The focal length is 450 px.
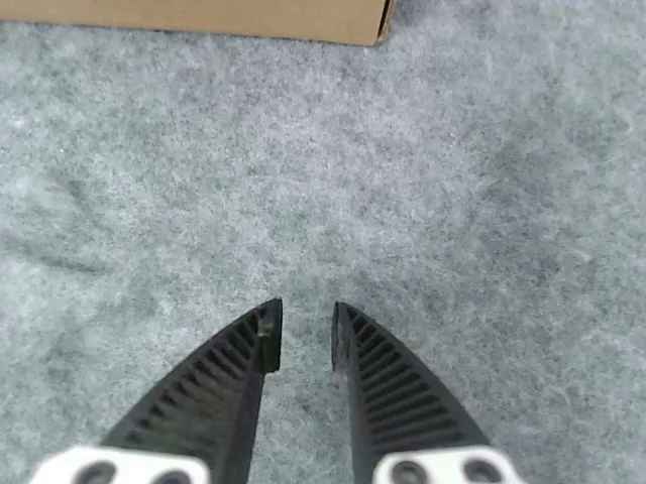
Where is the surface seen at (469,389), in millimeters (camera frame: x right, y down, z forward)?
(44, 47, 145)

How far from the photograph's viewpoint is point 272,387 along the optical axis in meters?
0.144

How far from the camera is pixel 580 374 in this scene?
0.483 feet

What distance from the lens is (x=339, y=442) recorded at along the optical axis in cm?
14.1

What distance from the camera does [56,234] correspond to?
0.494 ft

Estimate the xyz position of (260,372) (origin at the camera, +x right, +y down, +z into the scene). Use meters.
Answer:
(-0.017, 0.031, 0.108)

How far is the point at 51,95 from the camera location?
0.160m

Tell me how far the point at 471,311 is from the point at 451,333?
0.010 metres

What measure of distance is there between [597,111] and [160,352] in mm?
171

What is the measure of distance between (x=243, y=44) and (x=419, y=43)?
0.064 meters

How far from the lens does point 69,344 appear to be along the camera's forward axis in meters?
0.144

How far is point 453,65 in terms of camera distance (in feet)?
0.543

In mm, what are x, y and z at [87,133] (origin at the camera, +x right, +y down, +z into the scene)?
(-85, -38, 158)

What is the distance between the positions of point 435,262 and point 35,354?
0.429 feet

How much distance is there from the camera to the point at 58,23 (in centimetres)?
16.6

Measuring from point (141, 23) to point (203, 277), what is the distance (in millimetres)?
94

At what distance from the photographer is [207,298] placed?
148 millimetres

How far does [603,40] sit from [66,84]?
195mm
